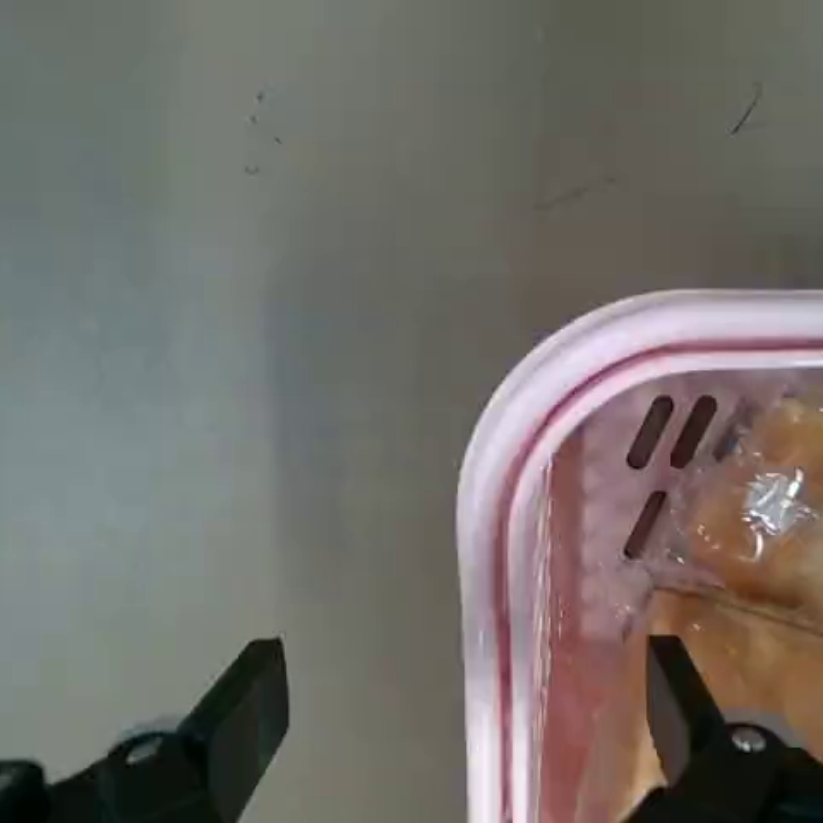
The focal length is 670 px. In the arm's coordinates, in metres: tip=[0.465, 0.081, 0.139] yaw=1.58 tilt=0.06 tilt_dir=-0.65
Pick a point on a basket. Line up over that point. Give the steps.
Basket: at (660, 350)
Going straight down, the gripper lands at: (471, 646)
Error right in the image ≈ 0.041 m
Error up in the image ≈ 0.070 m
Image right, in the arm's axes = (cos(yaw), sin(yaw)) = (cos(1.58), sin(1.58)) = (-0.009, 1.000)
Image up, in the arm's axes = (-sin(yaw), cos(yaw)) = (-1.000, -0.009)
Move = error right × image right + error up × image up = 0.041 × (-0.009, 1.000) + 0.070 × (-1.000, -0.009) = (-0.070, 0.040) m
New position = tip + move = (0.465, 0.081) + (-0.070, 0.040) = (0.395, 0.121) m
Distance to move = √((-0.070)² + 0.040²) = 0.081 m
Lined up before moving (within 0.02 m)? 0.081 ≥ 0.02, so no
